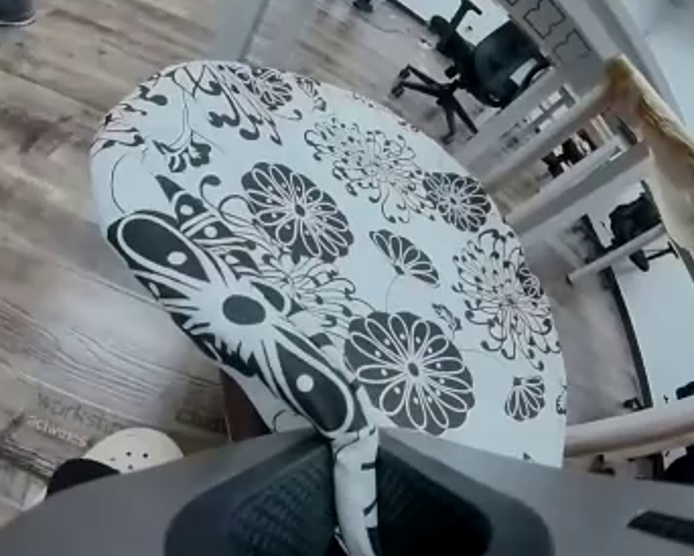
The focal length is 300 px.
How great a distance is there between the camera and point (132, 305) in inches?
18.73

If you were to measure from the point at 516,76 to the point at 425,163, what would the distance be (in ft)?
5.006

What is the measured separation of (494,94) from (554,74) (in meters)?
0.846

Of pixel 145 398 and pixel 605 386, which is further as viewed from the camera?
pixel 605 386

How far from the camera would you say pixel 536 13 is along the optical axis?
42.5 centimetres

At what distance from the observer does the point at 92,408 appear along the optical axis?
37.6cm

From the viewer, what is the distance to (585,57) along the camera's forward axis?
1.484ft

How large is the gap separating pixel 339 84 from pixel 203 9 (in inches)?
27.80

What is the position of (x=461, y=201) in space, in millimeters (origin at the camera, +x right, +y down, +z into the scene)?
(118, -78, 300)

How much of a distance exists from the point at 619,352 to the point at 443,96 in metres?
2.266

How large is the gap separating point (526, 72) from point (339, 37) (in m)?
1.090

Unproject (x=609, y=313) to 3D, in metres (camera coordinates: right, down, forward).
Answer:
(2.174, 0.302, 2.080)

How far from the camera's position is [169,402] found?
444 mm

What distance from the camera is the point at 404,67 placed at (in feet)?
6.001

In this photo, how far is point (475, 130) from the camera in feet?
5.768

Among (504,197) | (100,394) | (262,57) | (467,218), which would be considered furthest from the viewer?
(504,197)

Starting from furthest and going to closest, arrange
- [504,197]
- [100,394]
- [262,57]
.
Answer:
[504,197] > [262,57] > [100,394]

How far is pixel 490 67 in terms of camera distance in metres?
1.261

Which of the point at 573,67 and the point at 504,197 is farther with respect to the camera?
the point at 504,197

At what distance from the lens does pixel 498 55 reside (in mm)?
1219

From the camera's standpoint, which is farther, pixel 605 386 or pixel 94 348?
pixel 605 386

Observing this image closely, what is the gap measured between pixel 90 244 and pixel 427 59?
2971 millimetres

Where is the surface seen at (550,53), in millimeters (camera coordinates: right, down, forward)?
(435, -479, 494)
